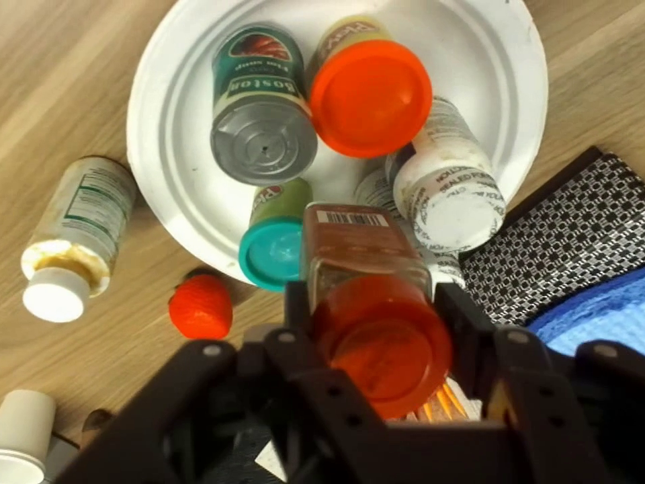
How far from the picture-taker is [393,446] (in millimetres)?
81

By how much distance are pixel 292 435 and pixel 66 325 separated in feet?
1.090

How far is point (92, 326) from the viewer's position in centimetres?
37.5

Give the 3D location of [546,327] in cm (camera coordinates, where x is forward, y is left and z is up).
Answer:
(29.1, -12.7, -4.9)

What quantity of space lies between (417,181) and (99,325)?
28.0 centimetres

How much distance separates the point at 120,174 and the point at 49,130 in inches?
1.72

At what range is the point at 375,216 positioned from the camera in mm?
223

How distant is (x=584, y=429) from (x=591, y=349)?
1.56 inches

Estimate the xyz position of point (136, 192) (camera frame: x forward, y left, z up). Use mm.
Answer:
(295, 114, 30)

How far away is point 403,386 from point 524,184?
206 mm

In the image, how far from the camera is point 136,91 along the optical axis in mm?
232

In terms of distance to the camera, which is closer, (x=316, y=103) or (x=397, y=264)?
(x=397, y=264)

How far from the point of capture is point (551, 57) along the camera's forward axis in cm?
26.2

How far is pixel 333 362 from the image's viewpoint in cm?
15.0

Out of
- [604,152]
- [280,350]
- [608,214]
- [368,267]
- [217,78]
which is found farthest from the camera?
[604,152]

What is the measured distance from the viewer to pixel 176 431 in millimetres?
90

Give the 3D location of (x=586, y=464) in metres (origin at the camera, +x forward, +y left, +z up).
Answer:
(0.078, -0.040, -0.034)

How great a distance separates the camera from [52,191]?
11.37 inches

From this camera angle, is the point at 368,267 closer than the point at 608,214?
Yes

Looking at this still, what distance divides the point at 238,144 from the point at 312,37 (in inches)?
3.03

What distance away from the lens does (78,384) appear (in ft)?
1.403

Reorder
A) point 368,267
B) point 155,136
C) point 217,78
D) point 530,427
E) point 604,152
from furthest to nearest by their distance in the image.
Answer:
point 604,152
point 155,136
point 217,78
point 368,267
point 530,427

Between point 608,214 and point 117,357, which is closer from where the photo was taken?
point 608,214
